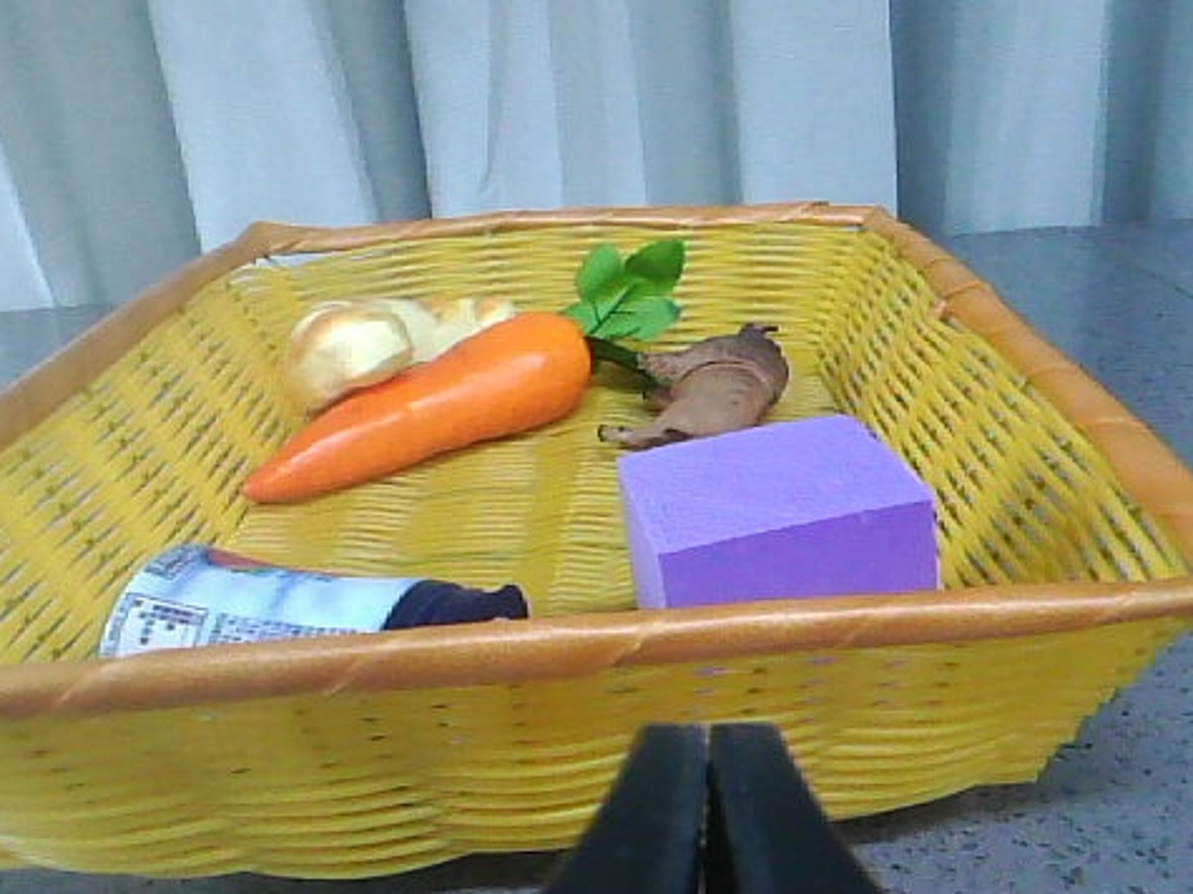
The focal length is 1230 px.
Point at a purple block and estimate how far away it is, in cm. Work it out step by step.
Location: (777, 513)
Edge pixels: (626, 520), (932, 500)
Size in pixels = sqrt((932 - 626)**2 + (520 - 500)**2) = 307 px
Physical size ~ 6.6 cm
Distance from the camera = focal length * physical size / size in pixels = 1230 * 6.6 / 307 = 26.4 cm
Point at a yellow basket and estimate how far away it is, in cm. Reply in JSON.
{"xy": [541, 696], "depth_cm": 21.9}
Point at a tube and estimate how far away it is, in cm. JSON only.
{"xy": [290, 603], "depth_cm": 26.4}
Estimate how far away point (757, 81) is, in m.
0.695
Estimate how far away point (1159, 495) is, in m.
0.258
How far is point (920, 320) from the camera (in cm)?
43.3
